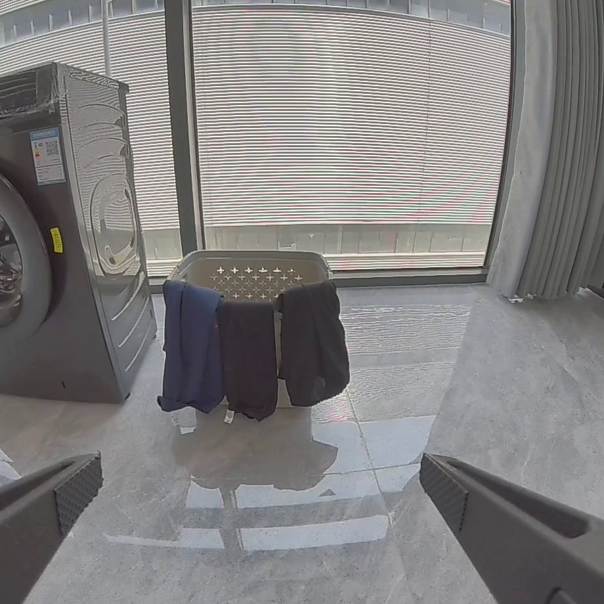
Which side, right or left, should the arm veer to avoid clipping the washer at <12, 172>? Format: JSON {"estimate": "right"}
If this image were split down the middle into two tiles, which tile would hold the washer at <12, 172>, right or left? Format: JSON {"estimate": "left"}
